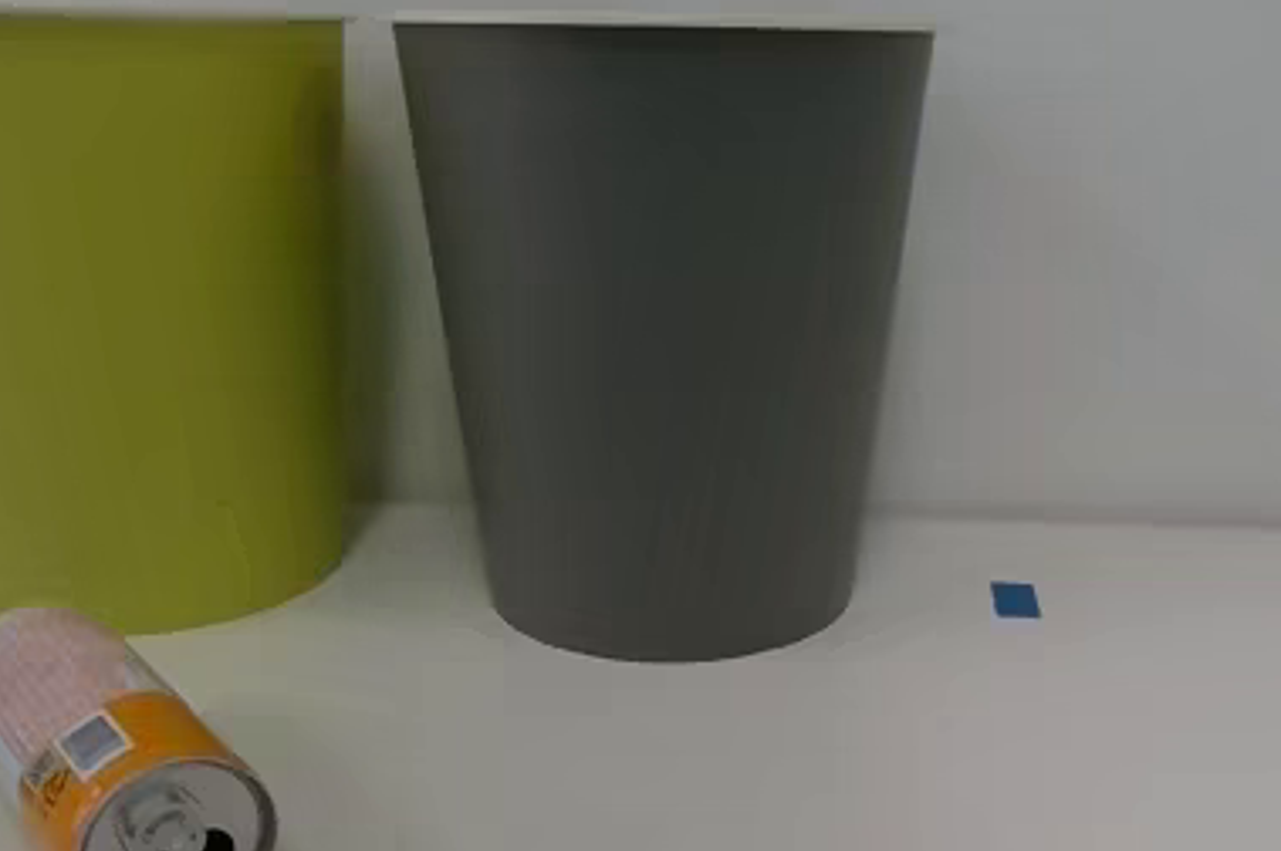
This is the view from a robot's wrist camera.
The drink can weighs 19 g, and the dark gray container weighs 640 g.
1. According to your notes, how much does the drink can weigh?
19 g
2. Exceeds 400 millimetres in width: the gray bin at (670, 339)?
Nope
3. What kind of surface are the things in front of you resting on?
They are resting on a plain, whitish surface in front of a pale wall.
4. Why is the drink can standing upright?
It isn't upright; the can is lying on its side.
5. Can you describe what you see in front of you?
I see two bins standing side by side against a pale wall, a yellow-green one on the left and a dark gray one beside it. A drink can lies on its side at the lower left, and a small blue square sits on the surface to the right.
